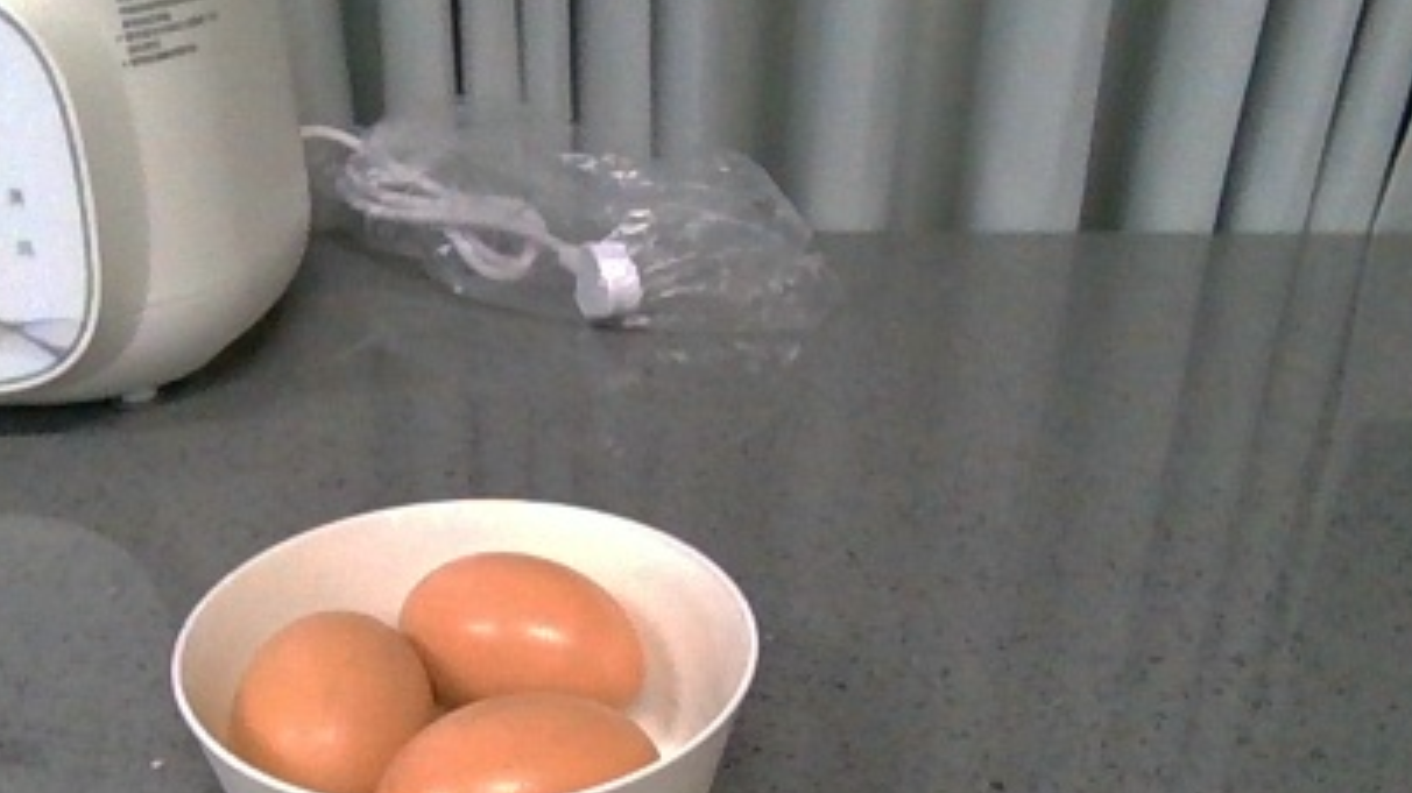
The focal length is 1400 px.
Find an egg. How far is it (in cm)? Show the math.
Pixel: (526, 745)
Edges: (385, 773), (639, 726)
Span in the image = sqrt((639 - 385)^2 + (773 - 726)^2) = 258 px
True span: about 5.0 cm
Depth = focal length * true span / span in the image = 1400 * 5.0 / 258 = 27.1 cm
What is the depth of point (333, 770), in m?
0.274
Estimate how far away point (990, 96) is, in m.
0.697
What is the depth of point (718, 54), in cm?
67.0
